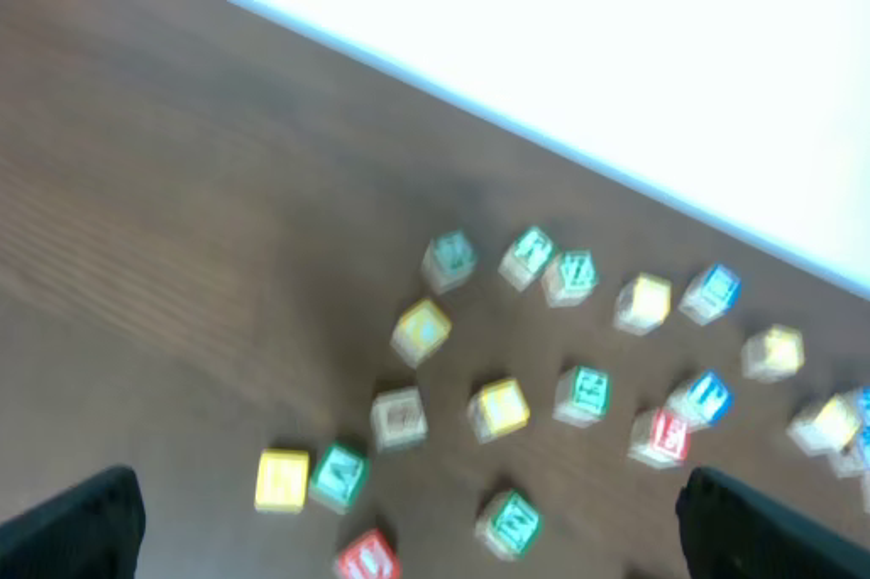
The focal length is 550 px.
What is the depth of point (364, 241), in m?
0.46
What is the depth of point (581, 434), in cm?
43.3
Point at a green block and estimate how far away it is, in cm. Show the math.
Pixel: (337, 483)
Opposite edges: (317, 466), (361, 488)
Apparent size = √((361 − 317)² + (488 − 466)²) = 49 px
Actual size ≈ 3.2 cm
Depth = focal length × actual size / apparent size = 550 × 3.2 / 49 = 35.9 cm
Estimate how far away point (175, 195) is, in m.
0.44
